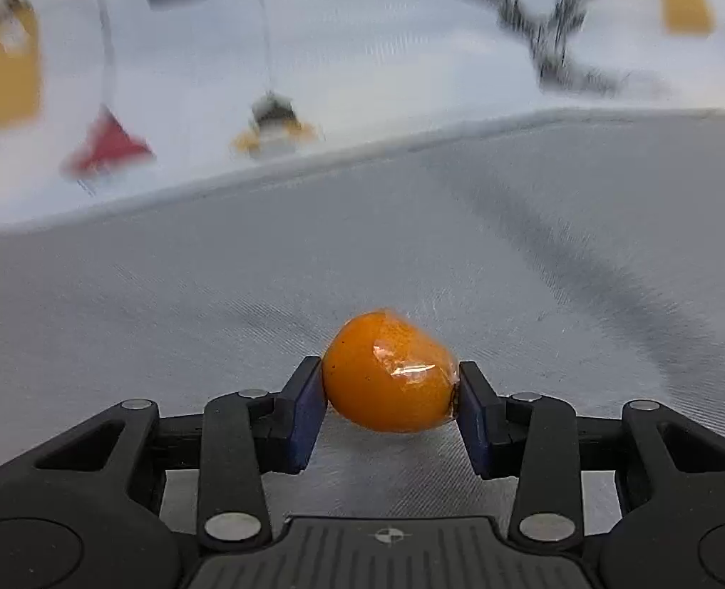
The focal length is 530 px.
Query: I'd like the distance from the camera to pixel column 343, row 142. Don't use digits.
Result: Three hundred forty-four millimetres
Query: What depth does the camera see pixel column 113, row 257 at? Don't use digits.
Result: Two hundred ninety millimetres
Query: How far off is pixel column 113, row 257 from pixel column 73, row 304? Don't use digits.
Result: Forty-one millimetres
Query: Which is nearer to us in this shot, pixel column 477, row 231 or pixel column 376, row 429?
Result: Pixel column 376, row 429
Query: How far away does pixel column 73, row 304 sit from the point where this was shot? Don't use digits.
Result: Two hundred sixty-three millimetres
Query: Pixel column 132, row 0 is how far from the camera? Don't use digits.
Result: Three hundred sixty-one millimetres
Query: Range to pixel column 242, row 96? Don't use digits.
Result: Three hundred eighty millimetres
